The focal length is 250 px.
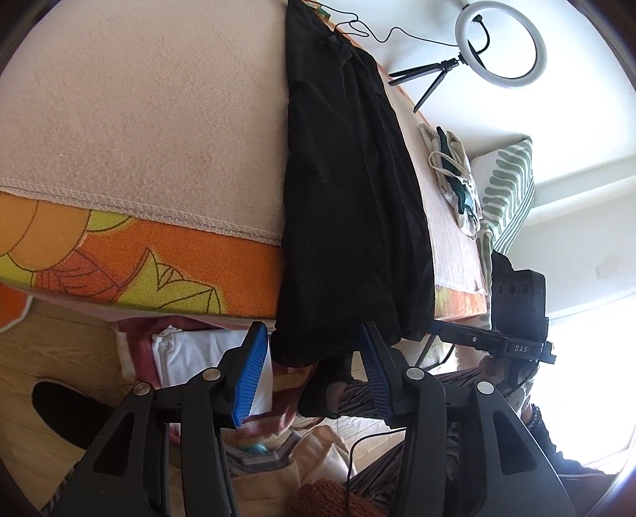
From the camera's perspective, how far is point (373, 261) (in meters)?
0.167

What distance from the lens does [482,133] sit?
2.242 feet

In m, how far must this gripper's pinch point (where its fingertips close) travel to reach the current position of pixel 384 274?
0.075

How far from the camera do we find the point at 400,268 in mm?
201

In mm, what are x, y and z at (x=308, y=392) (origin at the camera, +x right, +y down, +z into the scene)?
(-13, 290, 498)

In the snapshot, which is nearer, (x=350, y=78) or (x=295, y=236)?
(x=295, y=236)

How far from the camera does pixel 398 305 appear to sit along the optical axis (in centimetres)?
19.5

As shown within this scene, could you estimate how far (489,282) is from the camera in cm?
72.5

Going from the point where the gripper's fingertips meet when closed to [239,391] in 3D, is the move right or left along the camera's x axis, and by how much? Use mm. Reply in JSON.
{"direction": "left", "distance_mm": 24}

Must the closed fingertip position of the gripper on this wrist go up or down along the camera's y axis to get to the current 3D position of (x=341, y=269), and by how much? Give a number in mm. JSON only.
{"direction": "up", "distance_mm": 32}

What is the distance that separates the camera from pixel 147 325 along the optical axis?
0.339 meters

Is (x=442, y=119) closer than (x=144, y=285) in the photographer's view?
No

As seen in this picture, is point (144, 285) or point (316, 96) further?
point (316, 96)

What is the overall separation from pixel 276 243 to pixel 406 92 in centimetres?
75.6

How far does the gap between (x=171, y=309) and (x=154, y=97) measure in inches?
4.55

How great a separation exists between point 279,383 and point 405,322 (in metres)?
0.393

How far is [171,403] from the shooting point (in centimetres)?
6.0

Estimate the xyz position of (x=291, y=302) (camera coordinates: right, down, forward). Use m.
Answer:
(-0.011, 0.019, 0.119)

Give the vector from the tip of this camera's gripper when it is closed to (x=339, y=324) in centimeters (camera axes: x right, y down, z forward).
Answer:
(1.4, -0.1, 0.2)

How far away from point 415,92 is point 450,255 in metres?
0.567

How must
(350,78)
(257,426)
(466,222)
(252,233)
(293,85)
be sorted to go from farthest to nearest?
(466,222) > (257,426) > (350,78) > (293,85) > (252,233)

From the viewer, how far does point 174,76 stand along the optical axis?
0.326 feet

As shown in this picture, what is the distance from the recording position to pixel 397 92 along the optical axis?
478mm

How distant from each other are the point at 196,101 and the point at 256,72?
0.072 meters

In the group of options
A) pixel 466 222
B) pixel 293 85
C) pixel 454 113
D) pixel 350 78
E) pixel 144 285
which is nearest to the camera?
pixel 144 285

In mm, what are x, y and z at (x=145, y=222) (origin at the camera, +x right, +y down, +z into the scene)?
(-71, -17, 84)
